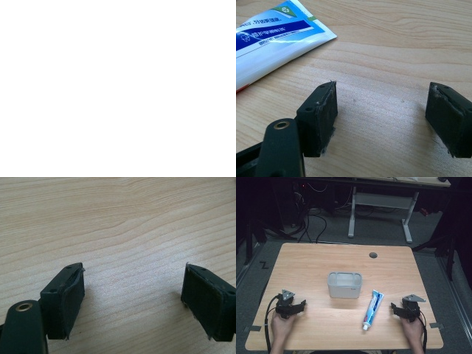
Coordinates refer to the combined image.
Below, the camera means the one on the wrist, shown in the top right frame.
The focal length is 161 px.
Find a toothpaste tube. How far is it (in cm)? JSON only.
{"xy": [257, 40], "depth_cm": 11.0}
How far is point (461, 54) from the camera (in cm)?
13.4
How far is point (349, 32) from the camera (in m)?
0.14
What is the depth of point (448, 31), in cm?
14.7
